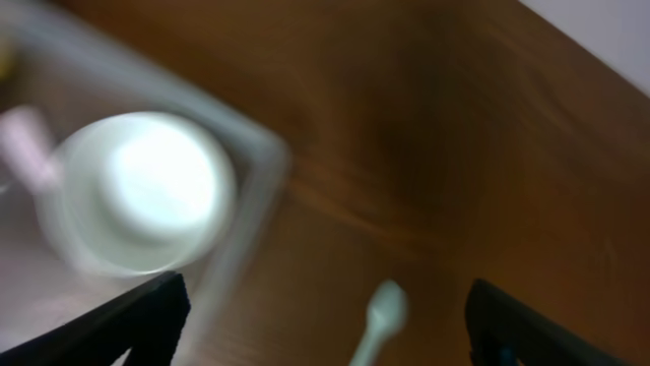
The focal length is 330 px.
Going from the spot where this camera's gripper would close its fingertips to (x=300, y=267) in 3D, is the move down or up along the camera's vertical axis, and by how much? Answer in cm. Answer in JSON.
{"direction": "down", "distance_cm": 5.3}

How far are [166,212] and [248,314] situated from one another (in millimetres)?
129

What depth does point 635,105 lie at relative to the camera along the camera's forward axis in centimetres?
45.3

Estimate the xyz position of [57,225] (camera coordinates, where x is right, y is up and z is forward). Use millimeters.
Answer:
(-233, -38, 288)

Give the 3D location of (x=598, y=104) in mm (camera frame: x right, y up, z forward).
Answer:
(372, 104, 439)

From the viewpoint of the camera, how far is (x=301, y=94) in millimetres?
345

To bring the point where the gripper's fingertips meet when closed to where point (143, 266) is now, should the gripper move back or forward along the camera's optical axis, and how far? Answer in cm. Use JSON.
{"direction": "forward", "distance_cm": 16.0}

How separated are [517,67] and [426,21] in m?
0.134

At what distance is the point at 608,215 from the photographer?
43.3 centimetres

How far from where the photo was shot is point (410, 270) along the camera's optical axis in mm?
363

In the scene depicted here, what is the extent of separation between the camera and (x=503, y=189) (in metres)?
0.397

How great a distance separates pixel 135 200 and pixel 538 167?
449 millimetres

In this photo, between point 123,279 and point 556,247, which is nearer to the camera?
point 123,279

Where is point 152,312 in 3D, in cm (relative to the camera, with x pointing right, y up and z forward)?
(-4.1, -3.1, 7.8)

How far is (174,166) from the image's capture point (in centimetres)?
26.3

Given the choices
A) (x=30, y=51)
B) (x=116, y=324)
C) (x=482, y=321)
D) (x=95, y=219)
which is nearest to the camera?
(x=116, y=324)

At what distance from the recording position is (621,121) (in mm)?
446

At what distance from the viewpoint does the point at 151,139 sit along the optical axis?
0.255 metres

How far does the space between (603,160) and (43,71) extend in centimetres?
64.6

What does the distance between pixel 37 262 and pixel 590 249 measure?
612mm

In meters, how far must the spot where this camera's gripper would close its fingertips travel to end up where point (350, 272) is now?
0.262

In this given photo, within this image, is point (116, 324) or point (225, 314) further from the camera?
point (225, 314)

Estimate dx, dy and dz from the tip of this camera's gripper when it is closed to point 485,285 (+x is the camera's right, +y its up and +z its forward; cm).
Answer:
(4.4, 0.7, -0.8)

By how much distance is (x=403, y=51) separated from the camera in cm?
37.5

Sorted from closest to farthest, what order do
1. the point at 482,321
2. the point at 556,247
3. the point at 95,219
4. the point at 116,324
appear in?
1. the point at 116,324
2. the point at 482,321
3. the point at 95,219
4. the point at 556,247

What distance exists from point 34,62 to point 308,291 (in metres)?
0.328

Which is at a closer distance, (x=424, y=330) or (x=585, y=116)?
(x=424, y=330)
